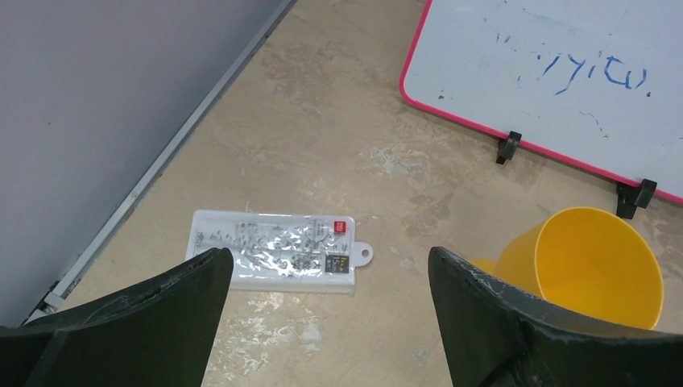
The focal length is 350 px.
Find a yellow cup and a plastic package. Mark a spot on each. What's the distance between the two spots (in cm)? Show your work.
Yellow cup: at (579, 261), depth ≈ 26.1 cm
Plastic package: at (297, 253), depth ≈ 36.4 cm
Gap across the image ≈ 22.9 cm
Depth gap = 36.4 - 26.1 = 10.3 cm
Straight-line distance = √(gap across the image² + depth gap²) = √(22.9² + 10.3²) = 25.1 cm
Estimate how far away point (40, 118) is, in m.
0.277
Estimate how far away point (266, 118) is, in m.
0.422
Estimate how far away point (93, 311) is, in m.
0.079
